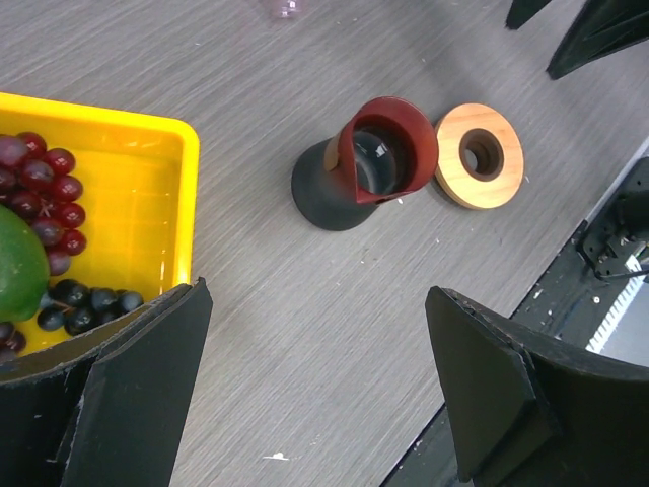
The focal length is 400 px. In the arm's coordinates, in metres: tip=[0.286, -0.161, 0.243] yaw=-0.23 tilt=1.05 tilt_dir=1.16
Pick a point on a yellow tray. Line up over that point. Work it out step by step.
Yellow tray: pixel (136, 169)
Where the gripper would land: (242, 301)
Error right in the picture ≈ -0.096 m
Error up in the picture ≈ 0.112 m
Picture right, in the arm's axes = (cos(yaw), sin(yaw)) = (cos(-0.23), sin(-0.23)) = (0.974, -0.228)
Picture up, in the arm's axes = (-sin(yaw), cos(yaw)) = (0.228, 0.974)
Move = error right × picture right + error up × picture up = -0.096 × (0.974, -0.228) + 0.112 × (0.228, 0.974) = (-0.068, 0.131) m
Target = tip + move = (0.286, -0.161) + (-0.068, 0.131) = (0.218, -0.030) m
Length of the move = √((-0.068)² + 0.131²) = 0.148 m
Lined up to begin with (within 0.02 m)? 0.148 ≥ 0.02, so no
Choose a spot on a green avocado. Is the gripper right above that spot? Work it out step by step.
Green avocado: pixel (23, 261)
Where the gripper would land: (242, 301)
Error right in the picture ≈ -0.146 m
Error up in the picture ≈ 0.022 m
Picture right, in the arm's axes = (cos(yaw), sin(yaw)) = (cos(-0.23), sin(-0.23)) = (0.974, -0.228)
Picture up, in the arm's axes = (-sin(yaw), cos(yaw)) = (0.228, 0.974)
Move = error right × picture right + error up × picture up = -0.146 × (0.974, -0.228) + 0.022 × (0.228, 0.974) = (-0.137, 0.055) m
Target = tip + move = (0.286, -0.161) + (-0.137, 0.055) = (0.149, -0.106) m
Length of the move = √((-0.137)² + 0.055²) = 0.148 m
Lined up (within 0.02 m)? 0.148 ≥ 0.02, so no
